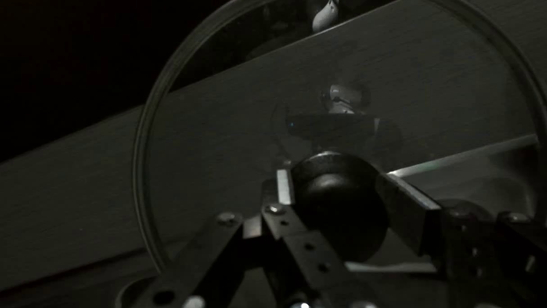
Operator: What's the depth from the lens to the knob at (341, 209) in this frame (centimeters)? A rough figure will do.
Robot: Around 16 cm.
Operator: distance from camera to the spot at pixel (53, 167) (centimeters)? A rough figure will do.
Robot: Around 29 cm.
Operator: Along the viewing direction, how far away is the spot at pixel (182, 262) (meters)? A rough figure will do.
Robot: Around 0.10 m.
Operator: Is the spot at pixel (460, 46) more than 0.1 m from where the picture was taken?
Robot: Yes.
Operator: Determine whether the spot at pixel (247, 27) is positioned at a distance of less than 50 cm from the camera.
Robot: Yes.
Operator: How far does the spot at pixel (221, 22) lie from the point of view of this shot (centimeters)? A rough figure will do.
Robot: Around 19 cm.
